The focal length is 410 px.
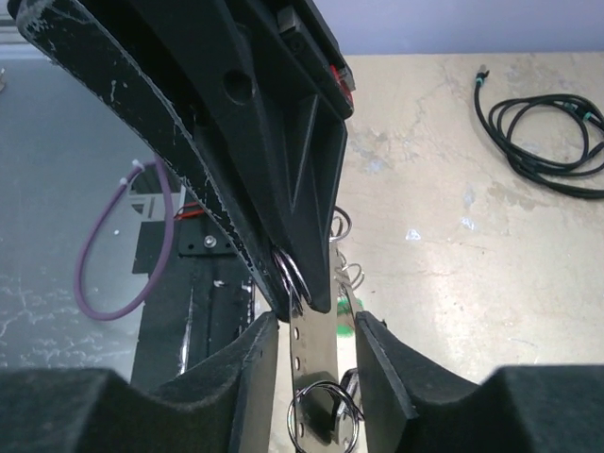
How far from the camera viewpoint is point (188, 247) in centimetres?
45.5

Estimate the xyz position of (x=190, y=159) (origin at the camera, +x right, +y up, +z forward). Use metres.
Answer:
(-0.036, 0.022, 0.133)

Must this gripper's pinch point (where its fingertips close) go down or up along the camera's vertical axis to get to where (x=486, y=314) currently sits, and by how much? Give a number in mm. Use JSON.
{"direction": "down", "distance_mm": 63}

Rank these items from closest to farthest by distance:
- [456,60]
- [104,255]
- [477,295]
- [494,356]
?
1. [494,356]
2. [477,295]
3. [104,255]
4. [456,60]

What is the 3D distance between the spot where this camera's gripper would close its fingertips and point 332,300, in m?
0.007

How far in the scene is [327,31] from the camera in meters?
0.156

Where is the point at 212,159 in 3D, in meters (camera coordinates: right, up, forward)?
(-0.028, 0.021, 0.133)

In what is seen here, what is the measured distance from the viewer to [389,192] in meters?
0.502

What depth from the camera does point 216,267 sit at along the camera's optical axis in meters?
0.447

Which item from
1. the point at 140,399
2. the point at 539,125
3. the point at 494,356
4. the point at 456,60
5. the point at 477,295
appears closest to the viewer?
the point at 140,399

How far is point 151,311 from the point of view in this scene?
0.420 meters

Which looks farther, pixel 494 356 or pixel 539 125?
pixel 539 125

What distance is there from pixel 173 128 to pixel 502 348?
38.8cm

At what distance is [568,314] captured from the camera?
411mm

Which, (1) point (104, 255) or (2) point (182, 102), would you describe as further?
(1) point (104, 255)

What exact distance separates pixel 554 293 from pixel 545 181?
149mm

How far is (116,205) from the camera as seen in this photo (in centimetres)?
49.2

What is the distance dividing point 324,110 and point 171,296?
1.063ft

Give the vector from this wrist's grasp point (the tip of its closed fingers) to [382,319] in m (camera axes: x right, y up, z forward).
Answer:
(0.077, -0.067, 0.267)

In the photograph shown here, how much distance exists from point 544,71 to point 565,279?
36.9 cm

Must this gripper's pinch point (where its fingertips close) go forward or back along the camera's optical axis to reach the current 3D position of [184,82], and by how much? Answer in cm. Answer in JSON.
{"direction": "back", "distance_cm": 2.0}

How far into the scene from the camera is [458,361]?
38.9 centimetres

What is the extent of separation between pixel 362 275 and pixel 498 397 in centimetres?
41.4

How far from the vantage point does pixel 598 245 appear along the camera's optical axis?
1.489 feet

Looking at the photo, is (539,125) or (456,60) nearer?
(539,125)

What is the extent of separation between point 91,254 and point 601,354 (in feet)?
1.781

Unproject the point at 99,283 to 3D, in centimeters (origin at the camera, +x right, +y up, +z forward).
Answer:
(-21.2, -6.0, 43.9)
